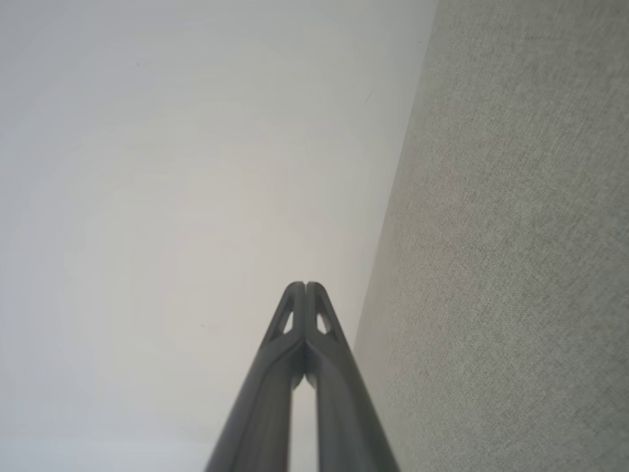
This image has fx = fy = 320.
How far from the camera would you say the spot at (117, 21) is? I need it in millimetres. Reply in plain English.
The estimated depth of the spot at (117, 21) from the camera is 401 millimetres.
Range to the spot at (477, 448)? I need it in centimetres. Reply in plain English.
In camera coordinates, the spot at (477, 448) has a depth of 20.7 centimetres.
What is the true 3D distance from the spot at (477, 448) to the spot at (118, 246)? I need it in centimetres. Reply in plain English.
The distance from the spot at (477, 448) to the spot at (118, 246) is 56.6 centimetres.
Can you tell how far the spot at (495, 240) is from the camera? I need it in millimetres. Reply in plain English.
The spot at (495, 240) sits 194 millimetres from the camera.
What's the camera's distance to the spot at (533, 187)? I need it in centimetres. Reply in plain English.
The distance between the lens and the spot at (533, 187) is 16.5 centimetres.
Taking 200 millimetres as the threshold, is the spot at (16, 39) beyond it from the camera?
Yes
